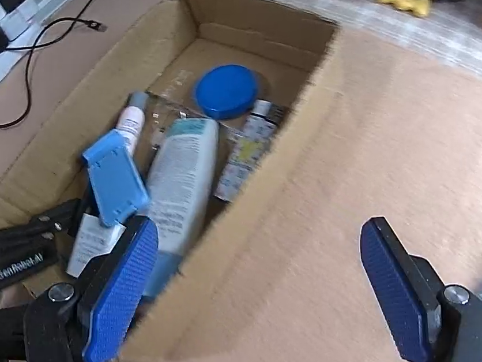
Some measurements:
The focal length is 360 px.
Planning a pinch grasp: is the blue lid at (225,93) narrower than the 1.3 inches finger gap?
No
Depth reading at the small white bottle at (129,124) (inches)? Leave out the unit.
10.8
